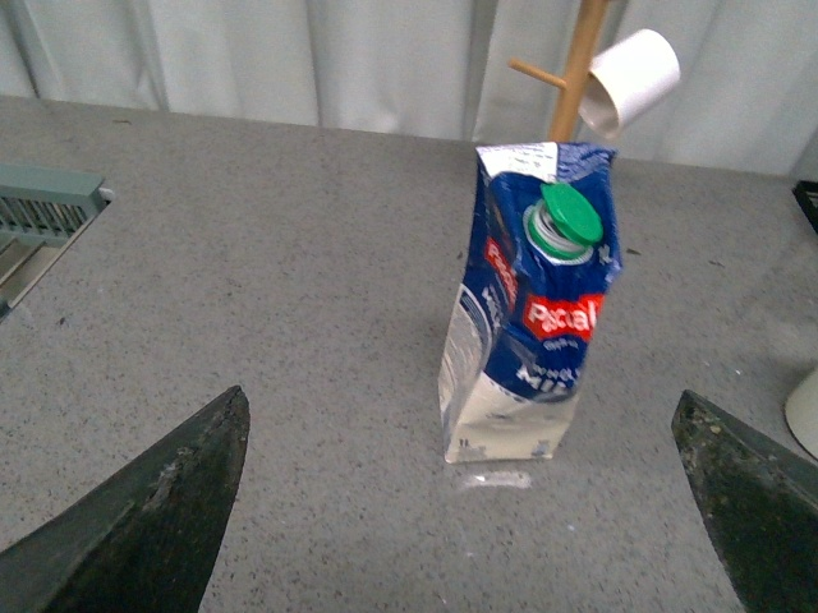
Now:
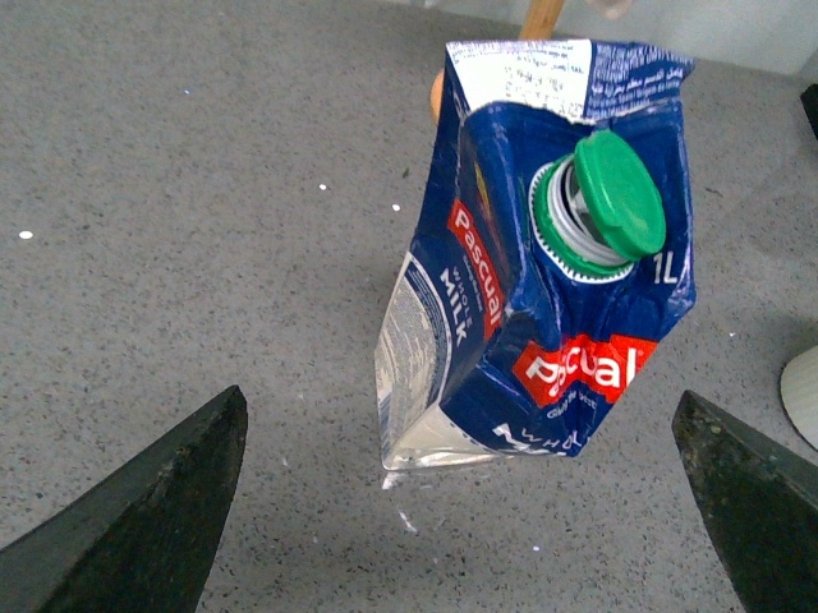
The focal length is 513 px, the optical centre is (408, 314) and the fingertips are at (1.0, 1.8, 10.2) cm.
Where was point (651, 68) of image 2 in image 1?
[592, 155]
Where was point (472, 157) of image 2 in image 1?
[493, 203]
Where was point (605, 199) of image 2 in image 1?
[558, 212]
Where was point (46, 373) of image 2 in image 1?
[202, 388]
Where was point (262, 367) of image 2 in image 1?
[353, 388]
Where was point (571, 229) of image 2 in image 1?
[547, 232]
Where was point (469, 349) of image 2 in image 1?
[501, 328]
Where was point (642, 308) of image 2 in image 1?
[595, 279]
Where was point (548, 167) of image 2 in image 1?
[533, 205]
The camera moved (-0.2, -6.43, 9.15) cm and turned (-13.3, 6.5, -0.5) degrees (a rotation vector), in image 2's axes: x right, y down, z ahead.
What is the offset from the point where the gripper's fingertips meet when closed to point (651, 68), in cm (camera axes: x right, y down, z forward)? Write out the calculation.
In image 1: (592, 155)
Lens distortion: small
Corrected for the turn = (592, 155) rotated by (13.3, -6.5, 0.5) degrees = (546, 22)
Parallax in x = 546 - 651 = -105 px
Pixels from centre = 546 - 408 = 138 px
Depth = (focal length · move right - pixels from centre · move ahead) / parallax = (513 · (-0.2) - 138 · 9.15) / (-105) = (-102.6 - 1262.7) / (-105) = -1365.3 / (-105) = 13.0 cm
Right of the camera = (x - centre x) · depth / focal length = (651 - 408) · 13.0 / 513 = 6.2 cm
Down from the camera = (y - centre y) · depth / focal length = (68 - 314) · 13.0 / 513 = -6.2 cm
From the fingertips = (right, down, depth) - fingertips = (6.2, -6.2, 13.0) - (1.0, 1.8, 10.2) = (5.2, -8.0, 2.8) cm
Between the fingers? no
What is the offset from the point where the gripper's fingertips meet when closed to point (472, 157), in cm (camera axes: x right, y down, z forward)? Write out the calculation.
In image 1: (493, 203)
Lens distortion: small
Corrected for the turn = (493, 203) rotated by (13.3, -6.5, 0.5) degrees = (440, 72)
Parallax in y = 72 - 157 = -85 px
Pixels from centre = 72 - 314 = -242 px
Depth = (focal length · move down - pixels from centre · move ahead) / parallax = (513 · (-6.43) - (-242) · 9.15) / (-85) = (-3298.59 - (-2214.3)) / (-85) = -1084.29 / (-85) = 12.8 cm
Right of the camera = (x - centre x) · depth / focal length = (472 - 408) · 12.8 / 513 = 1.6 cm
Down from the camera = (y - centre y) · depth / focal length = (157 - 314) · 12.8 / 513 = -3.9 cm
From the fingertips = (right, down, depth) - fingertips = (1.6, -3.9, 12.8) - (1.0, 1.8, 10.2) = (0.6, -5.7, 2.6) cm
Between the fingers? no
